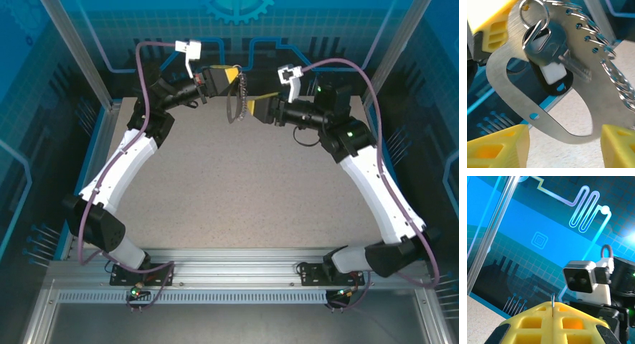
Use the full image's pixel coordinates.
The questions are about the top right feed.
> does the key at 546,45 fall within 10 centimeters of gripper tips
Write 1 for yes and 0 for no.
1
